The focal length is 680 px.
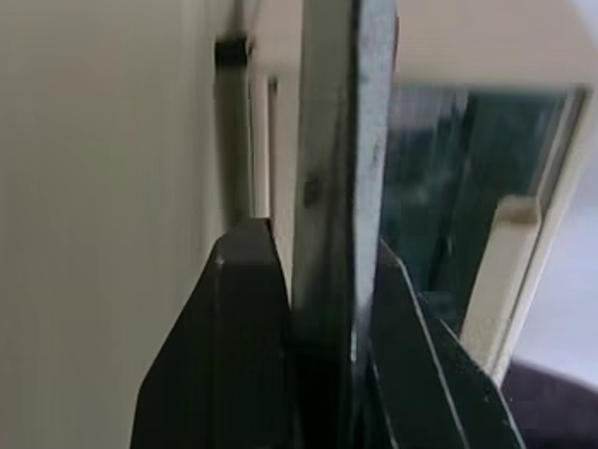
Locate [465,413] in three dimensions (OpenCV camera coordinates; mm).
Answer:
(15, 17, 63)

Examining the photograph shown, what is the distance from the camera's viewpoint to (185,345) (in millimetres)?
67

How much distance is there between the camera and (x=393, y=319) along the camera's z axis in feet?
0.225

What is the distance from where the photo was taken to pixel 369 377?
6.4 centimetres

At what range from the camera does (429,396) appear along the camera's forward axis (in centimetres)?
6.2

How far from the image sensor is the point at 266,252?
0.078 metres

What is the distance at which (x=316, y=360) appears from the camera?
6.5cm

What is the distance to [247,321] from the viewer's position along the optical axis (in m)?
0.068

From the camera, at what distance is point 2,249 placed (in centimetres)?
8.8

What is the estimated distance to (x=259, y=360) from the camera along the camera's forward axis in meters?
0.064
